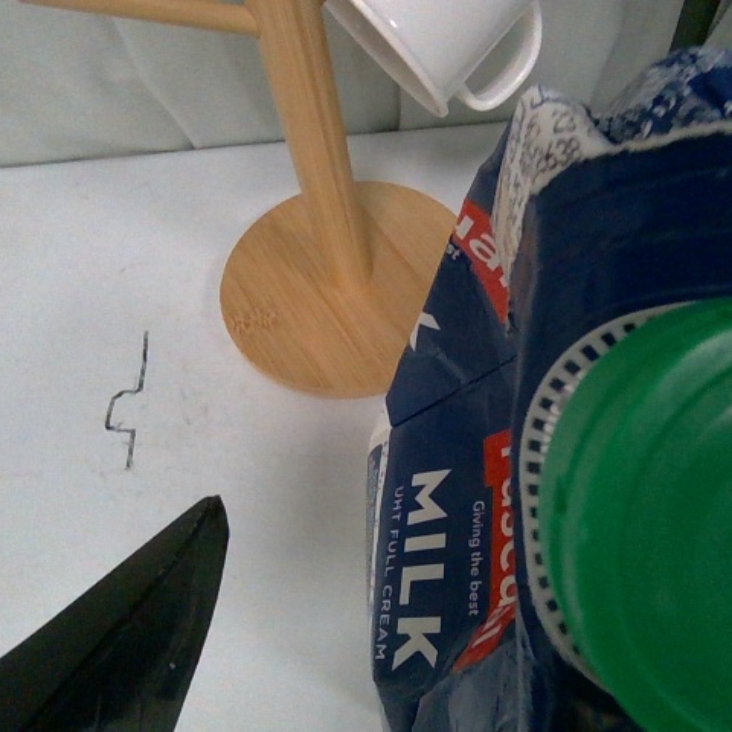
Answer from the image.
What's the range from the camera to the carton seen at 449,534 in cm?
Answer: 11.8 cm.
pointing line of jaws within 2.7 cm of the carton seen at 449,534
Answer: Yes.
